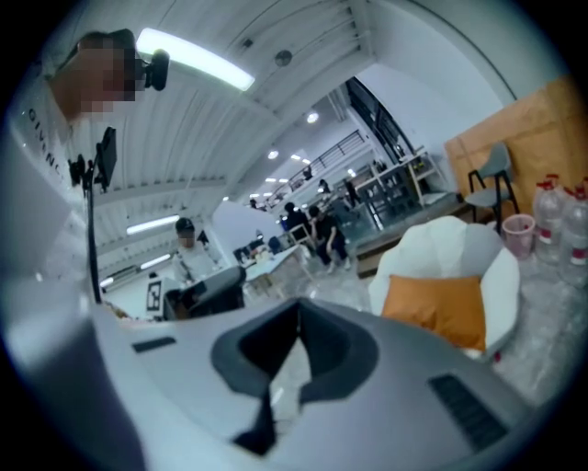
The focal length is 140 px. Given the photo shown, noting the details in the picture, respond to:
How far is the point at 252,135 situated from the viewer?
217.1 centimetres

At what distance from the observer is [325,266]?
2.547 m

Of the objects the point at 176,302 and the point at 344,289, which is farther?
the point at 344,289

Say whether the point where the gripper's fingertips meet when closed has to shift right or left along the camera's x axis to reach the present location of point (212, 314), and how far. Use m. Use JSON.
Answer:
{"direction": "left", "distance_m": 0.125}

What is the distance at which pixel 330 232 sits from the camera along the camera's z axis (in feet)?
7.147

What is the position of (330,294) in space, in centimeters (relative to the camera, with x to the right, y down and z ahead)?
(41.9, 80.8, 166.4)

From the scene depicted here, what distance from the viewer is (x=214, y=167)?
2440mm

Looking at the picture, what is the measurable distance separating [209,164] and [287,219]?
76.33 inches

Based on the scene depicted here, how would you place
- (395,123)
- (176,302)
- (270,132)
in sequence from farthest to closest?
1. (395,123)
2. (270,132)
3. (176,302)

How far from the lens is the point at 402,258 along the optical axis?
765mm

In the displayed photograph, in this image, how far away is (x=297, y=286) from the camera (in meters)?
2.497

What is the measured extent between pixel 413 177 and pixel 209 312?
2562 millimetres

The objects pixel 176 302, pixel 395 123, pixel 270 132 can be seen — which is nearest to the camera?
pixel 176 302

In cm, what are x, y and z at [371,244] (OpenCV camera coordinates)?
(109.6, 18.3, 190.6)

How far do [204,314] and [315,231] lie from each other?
7.220ft

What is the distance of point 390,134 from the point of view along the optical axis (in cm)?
355.3

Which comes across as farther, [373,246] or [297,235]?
[297,235]

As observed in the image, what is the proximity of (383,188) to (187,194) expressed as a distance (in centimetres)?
404.1

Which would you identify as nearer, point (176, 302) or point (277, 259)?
point (176, 302)

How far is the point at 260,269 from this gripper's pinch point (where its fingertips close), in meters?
1.632

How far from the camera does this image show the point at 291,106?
1818mm

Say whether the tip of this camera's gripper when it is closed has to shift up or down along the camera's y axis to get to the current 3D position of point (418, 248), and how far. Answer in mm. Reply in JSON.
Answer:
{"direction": "down", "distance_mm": 54}

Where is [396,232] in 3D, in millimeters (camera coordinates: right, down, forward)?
(1415, 6, 1742)

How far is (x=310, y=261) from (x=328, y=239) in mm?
730

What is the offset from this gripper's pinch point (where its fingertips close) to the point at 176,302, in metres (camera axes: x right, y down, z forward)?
(-0.176, 0.054, 0.051)

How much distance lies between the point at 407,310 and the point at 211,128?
2.776 m

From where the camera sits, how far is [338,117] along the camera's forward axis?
19.278 feet
